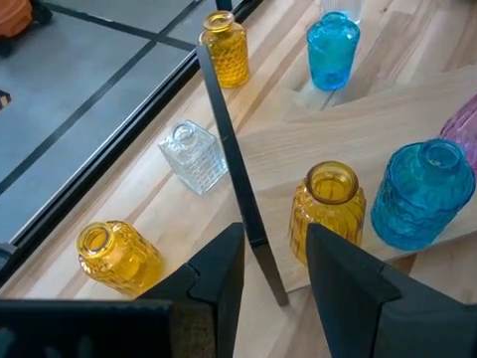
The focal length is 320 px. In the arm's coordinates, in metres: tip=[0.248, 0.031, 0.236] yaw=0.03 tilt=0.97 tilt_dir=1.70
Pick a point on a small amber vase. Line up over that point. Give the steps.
Small amber vase: at (329, 202)
Going straight down, the gripper lands at: (299, 346)
Offset right in the picture ≈ 0.031 m
Offset up in the picture ≈ 0.066 m
Picture right, in the arm's axes = (cos(yaw), sin(yaw)) = (cos(0.03), sin(0.03)) = (1.000, 0.030)
Picture up, in the arm's axes = (-sin(yaw), cos(yaw)) = (-0.030, 1.000)
Move = offset right × picture right + offset up × picture up = 0.031 × (1.000, 0.030) + 0.066 × (-0.030, 1.000) = (0.029, 0.067) m
Target = tip + move = (0.248, 0.031) + (0.029, 0.067) = (0.277, 0.098) m
Length of the move = √(0.029² + 0.067²) = 0.073 m
Lined up to begin with (within 0.02 m)? 0.073 ≥ 0.02, so no
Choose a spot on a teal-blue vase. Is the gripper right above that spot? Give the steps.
Teal-blue vase: at (428, 184)
Going straight down, the gripper lands at: (299, 346)
Offset right in the picture ≈ 0.104 m
Offset up in the picture ≈ 0.083 m
Picture right, in the arm's axes = (cos(yaw), sin(yaw)) = (cos(0.03), sin(0.03)) = (1.000, 0.030)
Picture up, in the arm's axes = (-sin(yaw), cos(yaw)) = (-0.030, 1.000)
Move = offset right × picture right + offset up × picture up = 0.104 × (1.000, 0.030) + 0.083 × (-0.030, 1.000) = (0.102, 0.086) m
Target = tip + move = (0.248, 0.031) + (0.102, 0.086) = (0.350, 0.117) m
Length of the move = √(0.102² + 0.086²) = 0.133 m
Lined up (within 0.02 m)? 0.133 ≥ 0.02, so no
